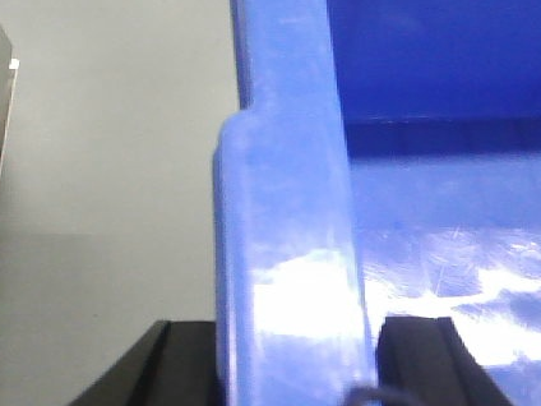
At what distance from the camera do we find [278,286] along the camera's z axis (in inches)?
4.21

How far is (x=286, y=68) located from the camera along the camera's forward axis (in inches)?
4.10

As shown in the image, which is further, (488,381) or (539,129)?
(539,129)

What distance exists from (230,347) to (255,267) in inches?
0.61

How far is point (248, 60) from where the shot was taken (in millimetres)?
106

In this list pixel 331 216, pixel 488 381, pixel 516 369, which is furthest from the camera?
pixel 516 369

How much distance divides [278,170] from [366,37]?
7.88 inches

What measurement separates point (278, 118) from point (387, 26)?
0.180m

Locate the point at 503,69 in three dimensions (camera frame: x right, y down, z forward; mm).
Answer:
(111, -64, 295)

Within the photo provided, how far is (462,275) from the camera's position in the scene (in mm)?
280

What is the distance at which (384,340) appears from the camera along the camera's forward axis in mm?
104

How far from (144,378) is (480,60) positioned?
249mm

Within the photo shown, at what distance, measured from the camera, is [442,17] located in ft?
0.825

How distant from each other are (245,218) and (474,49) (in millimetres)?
217

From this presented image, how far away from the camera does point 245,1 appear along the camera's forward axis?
0.364ft

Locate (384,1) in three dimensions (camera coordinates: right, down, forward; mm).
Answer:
(46, -82, 252)

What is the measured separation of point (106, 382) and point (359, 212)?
0.762 ft

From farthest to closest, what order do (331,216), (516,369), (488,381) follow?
(516,369) > (331,216) > (488,381)

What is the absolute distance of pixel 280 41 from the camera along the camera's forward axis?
107mm

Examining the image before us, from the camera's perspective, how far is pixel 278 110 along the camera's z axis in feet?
0.331

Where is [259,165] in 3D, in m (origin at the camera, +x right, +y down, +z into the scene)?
(-0.002, -0.006, 0.098)

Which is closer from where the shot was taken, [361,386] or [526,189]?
[361,386]

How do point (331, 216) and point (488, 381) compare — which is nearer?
point (488, 381)
